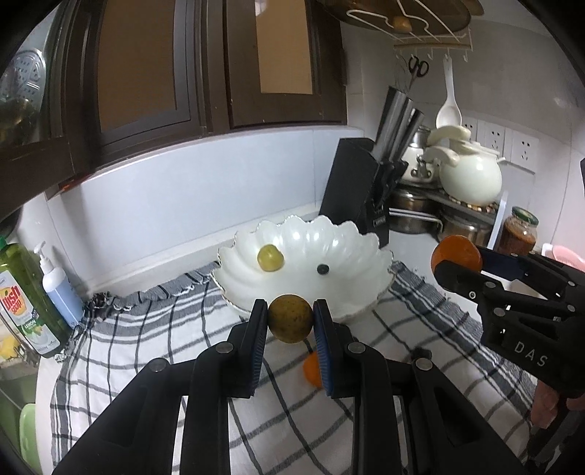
Pushing the green fruit at (270, 257) to the greenish-brown fruit at (290, 319) moves it, in depth from the camera, closer
Pushing the greenish-brown fruit at (290, 319) to the white bowl at (350, 251) moves it, in depth from the camera, farther
